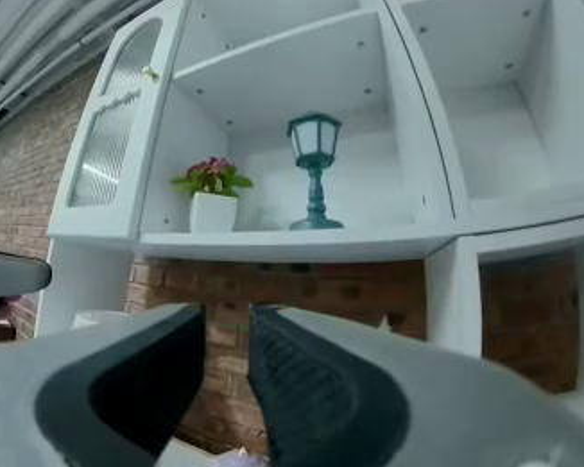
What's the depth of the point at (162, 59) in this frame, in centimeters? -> 42 centimeters
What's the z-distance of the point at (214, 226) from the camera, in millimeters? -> 394 millimeters
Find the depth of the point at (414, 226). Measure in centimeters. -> 27 centimeters
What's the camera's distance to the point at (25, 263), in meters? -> 0.14 meters
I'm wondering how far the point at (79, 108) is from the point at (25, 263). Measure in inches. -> 62 inches
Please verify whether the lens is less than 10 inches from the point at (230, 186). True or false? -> false
